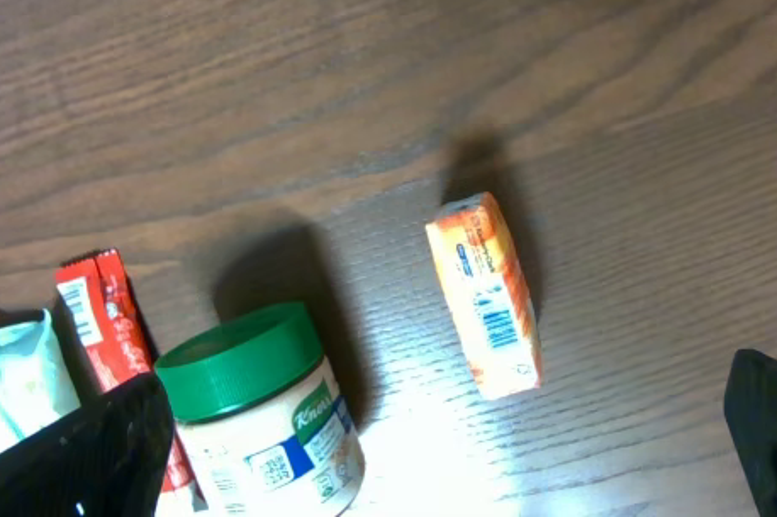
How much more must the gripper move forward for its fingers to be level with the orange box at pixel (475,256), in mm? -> approx. 109 mm
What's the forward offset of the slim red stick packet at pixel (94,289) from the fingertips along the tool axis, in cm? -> approx. 15.4 cm
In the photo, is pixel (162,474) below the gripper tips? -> yes
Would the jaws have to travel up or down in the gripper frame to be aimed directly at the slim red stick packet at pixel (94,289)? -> down
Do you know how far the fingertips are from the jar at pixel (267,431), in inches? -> approx. 5.5 in
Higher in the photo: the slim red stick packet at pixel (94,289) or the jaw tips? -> the slim red stick packet at pixel (94,289)
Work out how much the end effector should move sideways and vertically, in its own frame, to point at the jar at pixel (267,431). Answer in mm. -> left by 64 mm; down by 93 mm
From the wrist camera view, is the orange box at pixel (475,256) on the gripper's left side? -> no
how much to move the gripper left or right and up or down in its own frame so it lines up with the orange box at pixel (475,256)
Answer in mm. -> right by 15 mm; down by 31 mm
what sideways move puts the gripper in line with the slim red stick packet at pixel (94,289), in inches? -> left by 6.6 in
